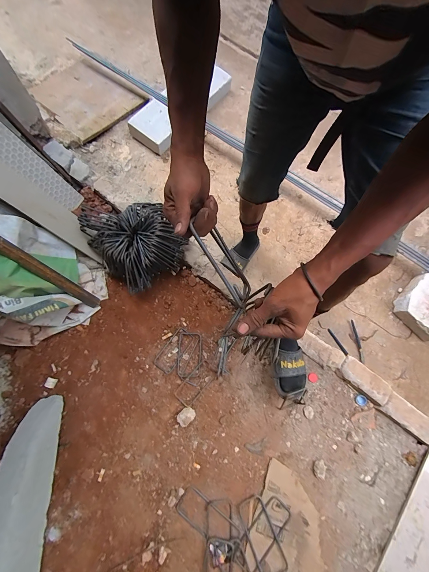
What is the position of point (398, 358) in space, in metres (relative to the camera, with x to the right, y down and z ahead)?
(0.785, 0.310, 1.067)

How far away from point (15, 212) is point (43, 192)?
0.18 meters

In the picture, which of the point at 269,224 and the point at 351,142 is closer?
the point at 351,142

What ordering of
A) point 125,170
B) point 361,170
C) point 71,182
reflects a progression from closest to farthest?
point 361,170 < point 71,182 < point 125,170

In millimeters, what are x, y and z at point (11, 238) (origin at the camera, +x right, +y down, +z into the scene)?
(-572, -133, 704)

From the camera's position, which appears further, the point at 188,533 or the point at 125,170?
the point at 125,170

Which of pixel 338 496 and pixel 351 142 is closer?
pixel 351 142

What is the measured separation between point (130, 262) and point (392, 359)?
112.9 centimetres

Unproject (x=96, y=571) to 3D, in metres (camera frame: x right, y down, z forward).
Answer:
(-0.329, 0.794, 0.698)

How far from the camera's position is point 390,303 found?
3.726 ft

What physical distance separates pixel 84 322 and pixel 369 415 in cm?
101.9

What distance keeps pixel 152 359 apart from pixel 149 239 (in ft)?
1.30

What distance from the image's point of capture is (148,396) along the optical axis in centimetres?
80.8

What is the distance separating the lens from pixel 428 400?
1.02 m

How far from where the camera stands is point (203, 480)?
0.77 metres

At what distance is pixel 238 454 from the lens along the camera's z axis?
78.9 centimetres

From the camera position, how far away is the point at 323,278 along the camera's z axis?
0.31 m

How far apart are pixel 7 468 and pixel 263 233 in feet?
3.91

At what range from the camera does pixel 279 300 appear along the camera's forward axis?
320 mm

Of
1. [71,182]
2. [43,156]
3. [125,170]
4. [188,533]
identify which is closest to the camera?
[188,533]

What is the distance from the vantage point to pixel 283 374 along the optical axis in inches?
29.63

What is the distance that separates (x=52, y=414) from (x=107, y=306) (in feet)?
1.18

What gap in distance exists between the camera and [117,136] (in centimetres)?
129.2
